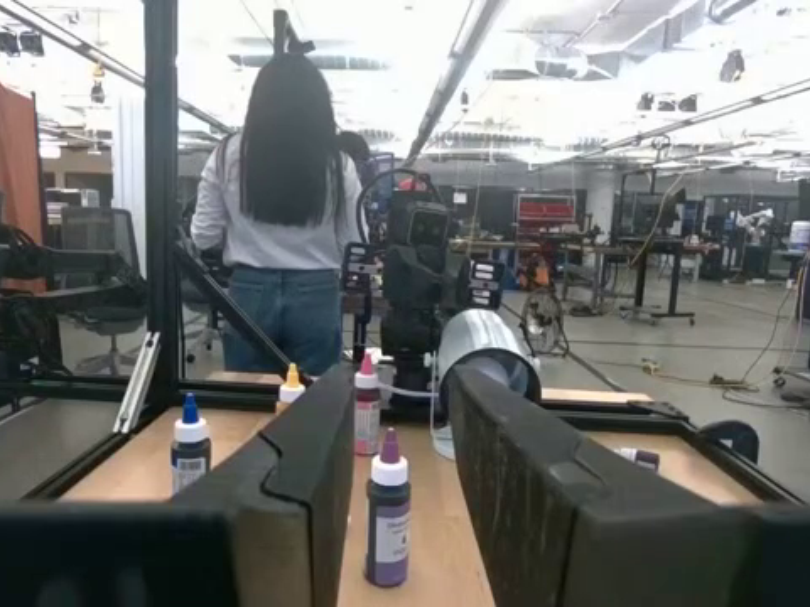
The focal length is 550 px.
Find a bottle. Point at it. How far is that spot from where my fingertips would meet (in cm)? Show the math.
Where the fingertips would meet: at (410, 397), depth ≈ 10.9 cm
Bottle: at (388, 486), depth ≈ 41.0 cm
Forward = object depth - fingertip depth = 41.0 - 10.9 = 30.1 cm
Right of the fingertips ≈ 1.3 cm
Down from the fingertips ≈ 11.8 cm
Total distance = √(forward² + right² + down²) = √(30.1² + 1.3² + 11.8²) = 32.4 cm
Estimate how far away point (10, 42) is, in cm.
370.5
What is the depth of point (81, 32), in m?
3.912
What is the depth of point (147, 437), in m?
0.697
